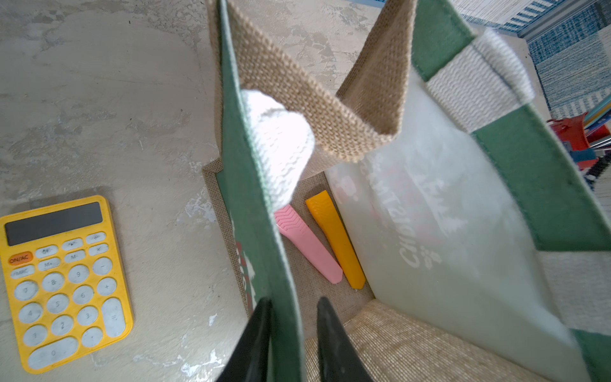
1. Question for the scene: gripper goes 6 centimeters ahead in its facing direction — is the calculator still beyond it?
yep
2. Is the calculator left or right of the gripper, and by how much?
left: 22.4 centimeters
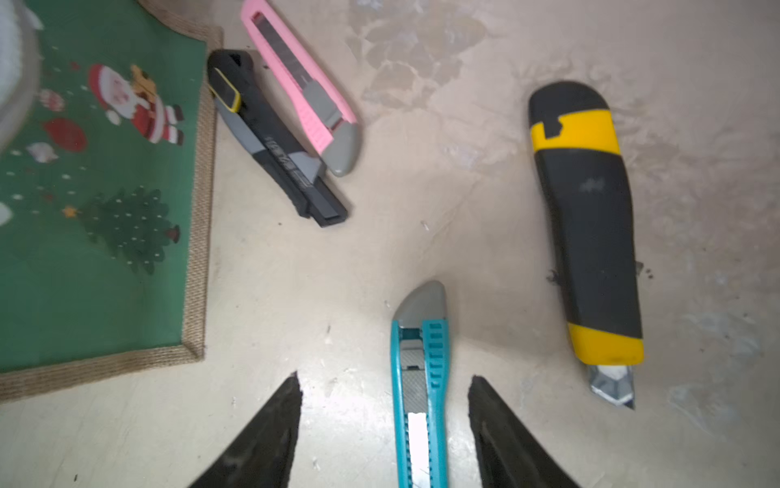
3. Question for the scene: gripper goes 5 centimeters ahead in its facing direction — is the black-and-yellow knife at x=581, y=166 still beyond it?
yep
4. Is the black-and-yellow knife left or right of the gripper, and by how much?
right: 10.1 centimeters
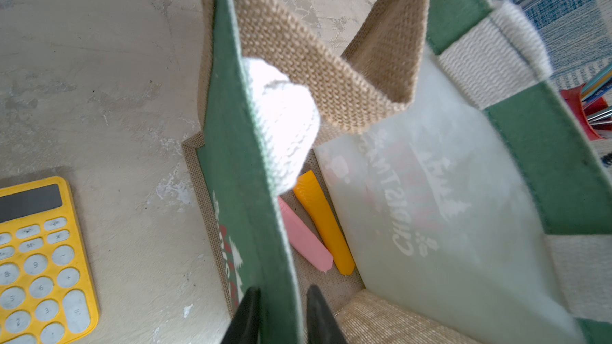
5. Question for the scene: gripper goes 3 centimeters ahead in its facing direction — is the yellow calculator still beyond it?
yep
6. Is the yellow calculator left or right of the gripper, and by how much?
left: 21.6 centimeters
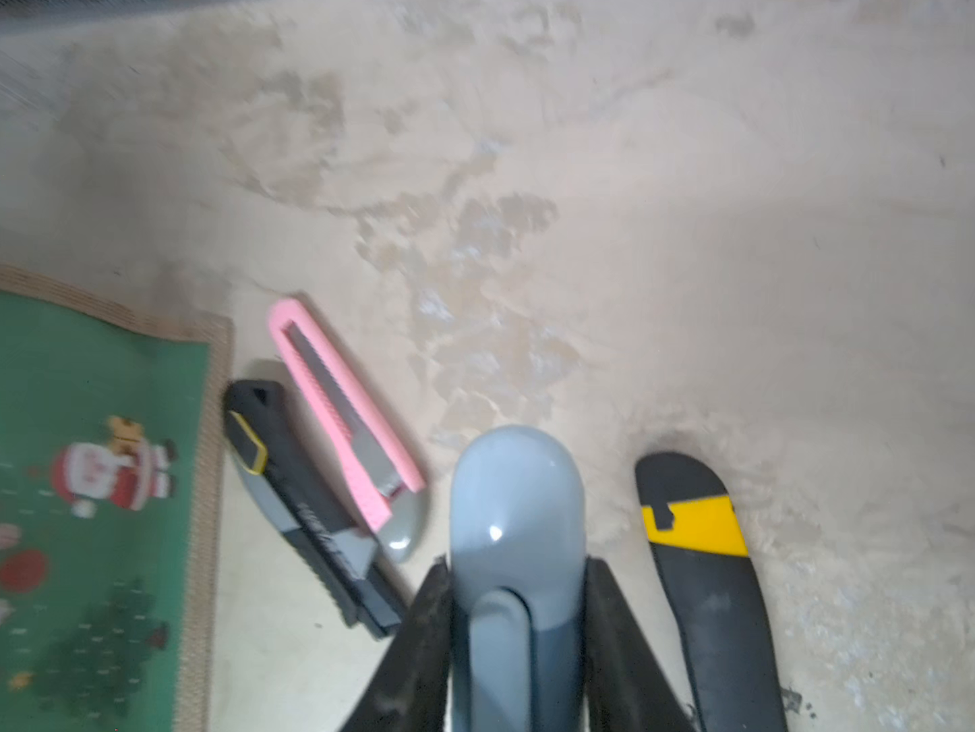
7. Question for the scene: gripper goes 4 centimeters ahead in its facing direction — is the black-and-yellow knife at x=688, y=512 still beyond it?
yep
8. Is the black-and-yellow knife at x=688, y=512 left or right of the gripper, and by how much?
right: 7.4 centimeters
